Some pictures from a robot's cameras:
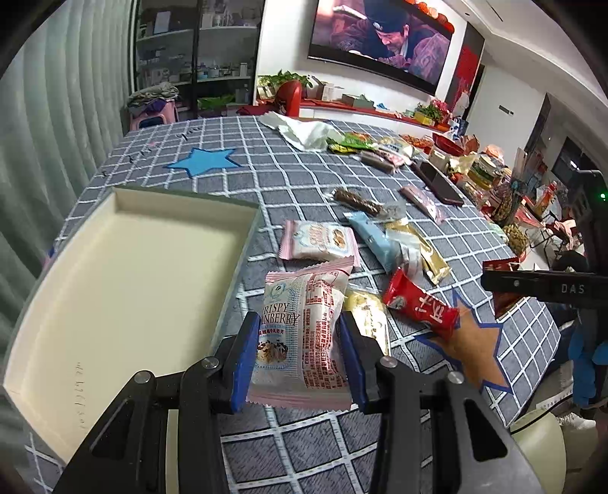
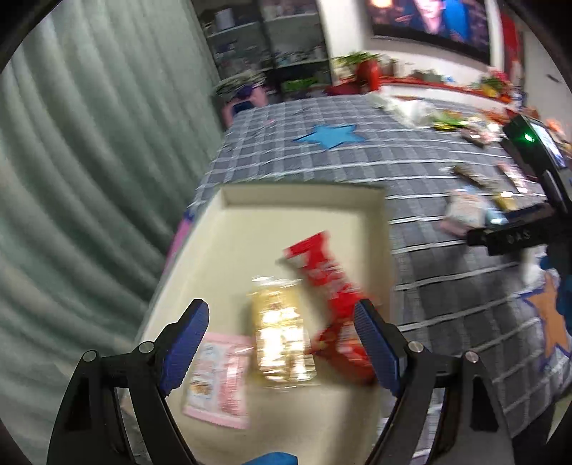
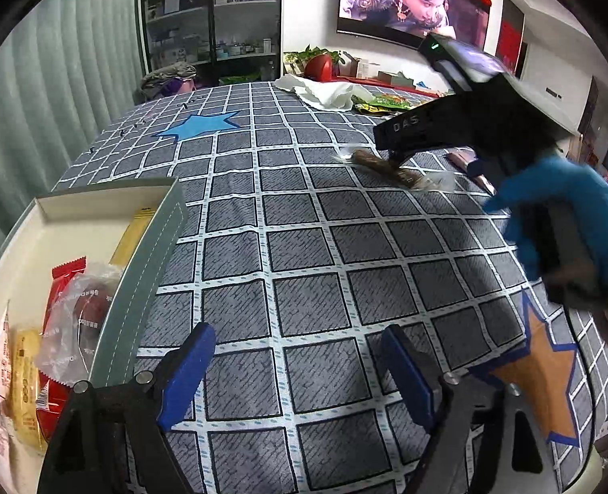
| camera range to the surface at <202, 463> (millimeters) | 69 |
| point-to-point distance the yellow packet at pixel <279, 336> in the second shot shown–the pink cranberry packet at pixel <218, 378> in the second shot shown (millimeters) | 57 |
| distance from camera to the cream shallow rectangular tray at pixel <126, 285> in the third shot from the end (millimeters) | 176 |
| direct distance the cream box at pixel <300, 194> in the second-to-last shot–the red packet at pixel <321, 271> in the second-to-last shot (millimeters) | 106 |
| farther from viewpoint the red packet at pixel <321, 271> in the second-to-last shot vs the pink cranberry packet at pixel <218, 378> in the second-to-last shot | red packet |
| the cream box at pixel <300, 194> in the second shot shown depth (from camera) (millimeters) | 249 |
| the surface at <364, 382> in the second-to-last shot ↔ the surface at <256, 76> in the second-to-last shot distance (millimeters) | 1581 |
